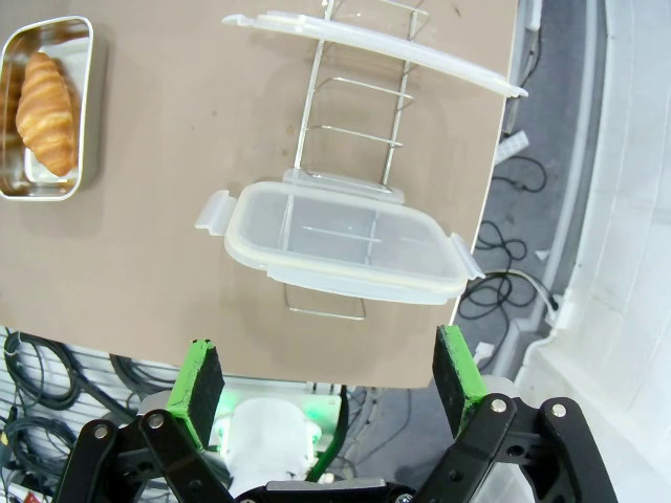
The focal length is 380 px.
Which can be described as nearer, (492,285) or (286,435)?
(286,435)

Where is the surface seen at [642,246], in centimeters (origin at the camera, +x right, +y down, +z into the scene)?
(109.0, -4.3, 106.7)

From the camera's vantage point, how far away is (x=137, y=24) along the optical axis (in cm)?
30.8

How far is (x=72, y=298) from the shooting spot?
367 mm

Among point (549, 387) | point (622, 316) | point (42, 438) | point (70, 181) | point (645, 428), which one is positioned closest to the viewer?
point (70, 181)

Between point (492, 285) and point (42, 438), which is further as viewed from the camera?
point (492, 285)

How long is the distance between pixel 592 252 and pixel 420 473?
1372 mm

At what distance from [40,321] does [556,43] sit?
188.6 centimetres

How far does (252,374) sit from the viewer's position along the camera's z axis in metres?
0.425

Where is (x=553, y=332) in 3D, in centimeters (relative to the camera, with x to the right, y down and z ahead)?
(95.9, 33.3, 150.9)

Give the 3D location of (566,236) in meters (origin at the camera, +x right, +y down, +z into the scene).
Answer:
(1.009, -0.099, 1.488)

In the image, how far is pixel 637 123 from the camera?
3.497 ft

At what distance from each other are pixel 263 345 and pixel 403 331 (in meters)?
0.163

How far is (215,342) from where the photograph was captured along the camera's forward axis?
0.406 m

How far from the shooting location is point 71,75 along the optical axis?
1.010ft

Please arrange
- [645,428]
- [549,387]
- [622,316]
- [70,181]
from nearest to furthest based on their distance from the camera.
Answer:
[70,181] < [645,428] < [622,316] < [549,387]

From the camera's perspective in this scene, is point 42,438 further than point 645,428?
No

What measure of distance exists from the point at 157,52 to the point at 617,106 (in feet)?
5.299

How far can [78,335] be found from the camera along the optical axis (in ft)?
1.239

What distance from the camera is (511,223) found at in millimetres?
1461

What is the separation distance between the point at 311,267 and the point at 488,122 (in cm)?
28.8

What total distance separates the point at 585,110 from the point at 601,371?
1110 millimetres

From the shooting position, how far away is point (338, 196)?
38.0 centimetres
